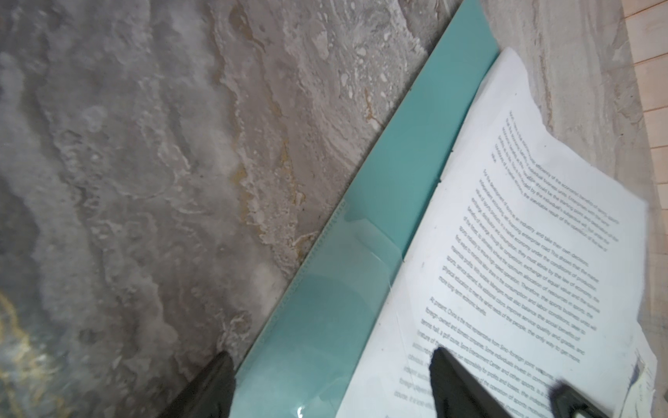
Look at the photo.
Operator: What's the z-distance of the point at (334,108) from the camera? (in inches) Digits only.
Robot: 4.6
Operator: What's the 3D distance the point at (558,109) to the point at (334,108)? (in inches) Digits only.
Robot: 9.1
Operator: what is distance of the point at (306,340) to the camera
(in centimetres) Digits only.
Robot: 11.2
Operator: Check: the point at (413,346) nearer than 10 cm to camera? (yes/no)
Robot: no
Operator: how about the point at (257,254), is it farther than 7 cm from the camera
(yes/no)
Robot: yes
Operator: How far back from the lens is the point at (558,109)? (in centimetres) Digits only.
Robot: 23.2
